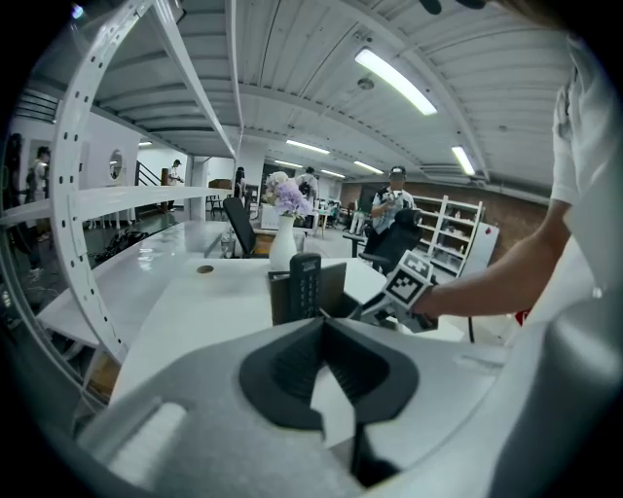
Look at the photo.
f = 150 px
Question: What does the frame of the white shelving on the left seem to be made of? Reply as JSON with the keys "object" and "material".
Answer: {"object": "white shelving frame", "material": "metal"}

Question: In this picture, how far from the camera is pixel x=288, y=202? Give it in feet.
Answer: approx. 1.4 ft

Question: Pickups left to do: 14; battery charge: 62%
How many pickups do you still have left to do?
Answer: I have 14 pickups left to do.

Question: What depth would a depth sensor at the camera report for pixel x=384, y=124? Give it in feet.
Answer: approx. 7.5 ft

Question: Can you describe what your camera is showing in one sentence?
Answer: A gripper is held over a white table with a dark handset and a vase of flowers on it, in a large room with shelving, desks and several people in the background.

Question: quick q: the black push-button remote control at x=306, y=285 under 0.4 ft from the cam?
Answer: no

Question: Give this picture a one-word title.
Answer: Workshop

